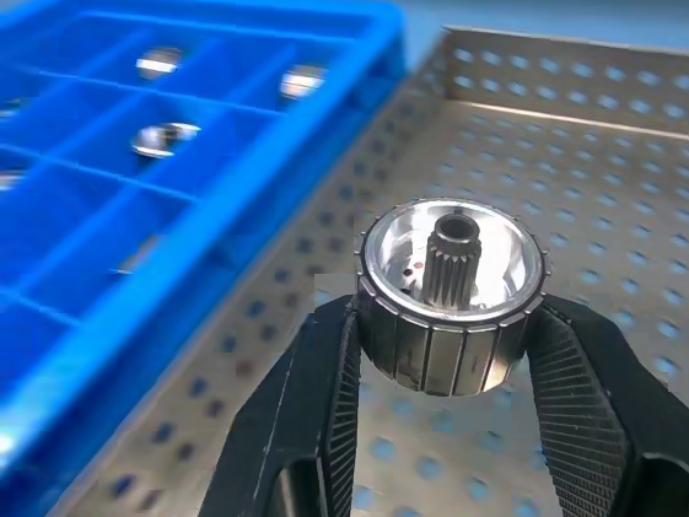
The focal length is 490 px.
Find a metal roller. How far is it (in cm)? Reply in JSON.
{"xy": [450, 297], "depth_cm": 8.6}
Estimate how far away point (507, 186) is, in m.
0.23
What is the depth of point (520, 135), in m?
0.26
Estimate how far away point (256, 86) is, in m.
0.25
